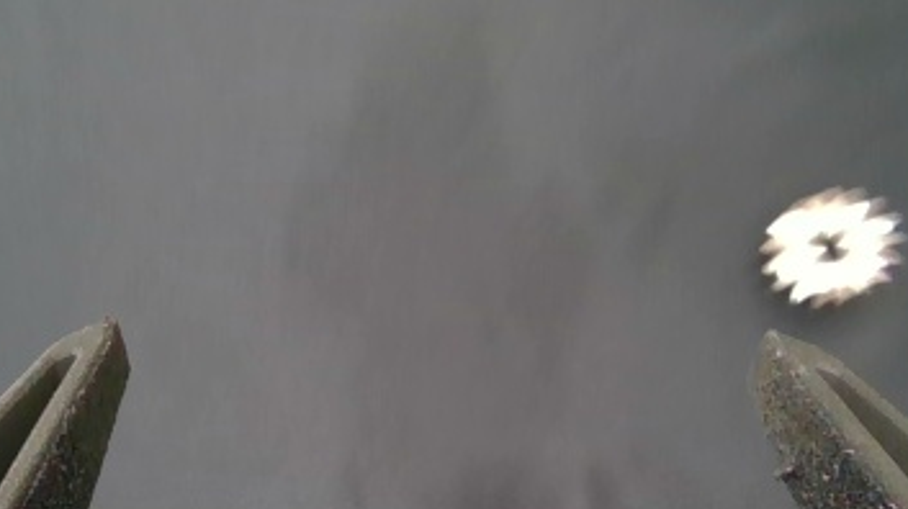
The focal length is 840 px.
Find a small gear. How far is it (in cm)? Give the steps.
Location: (829, 248)
Edge pixels: (773, 276), (895, 215)
Apparent span = sqrt((895 - 773)^2 + (276 - 215)^2) = 136 px
Actual span: about 4.9 cm
Distance from the camera = focal length * actual span / apparent span = 840 * 4.9 / 136 = 30.3 cm
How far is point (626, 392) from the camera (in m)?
0.35
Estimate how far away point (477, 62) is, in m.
0.37
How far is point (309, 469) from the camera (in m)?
0.37
